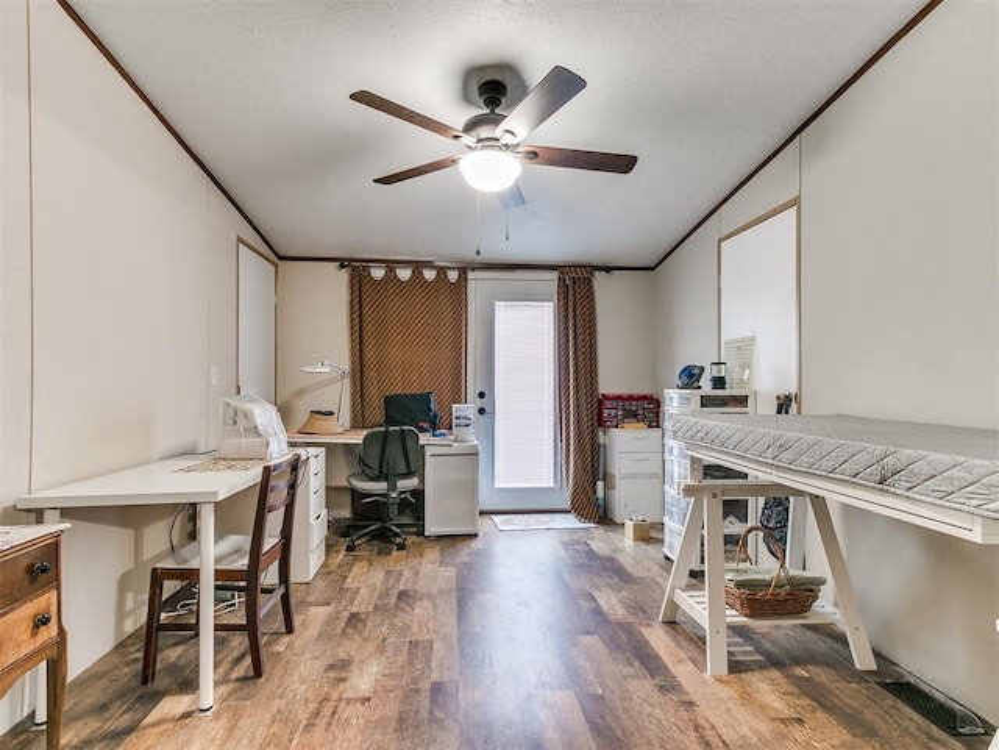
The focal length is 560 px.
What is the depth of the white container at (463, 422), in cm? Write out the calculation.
Opposite edges: (463, 403), (463, 442)
Physical size: about 29.4 cm
Apparent size = 442 - 403 = 39 px
Distance from the camera = focal length * physical size / apparent size = 560 * 29.4 / 39 = 422.2 cm
